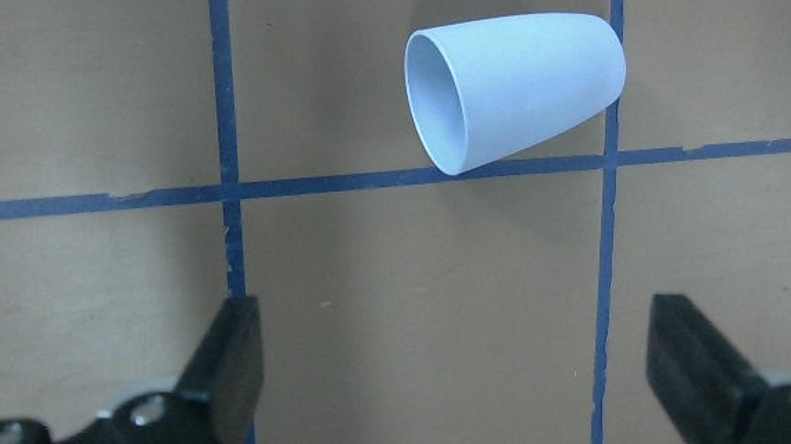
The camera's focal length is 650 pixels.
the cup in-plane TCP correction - Right 2.8 cm, up 3.8 cm.
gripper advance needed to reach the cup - 17.1 cm.
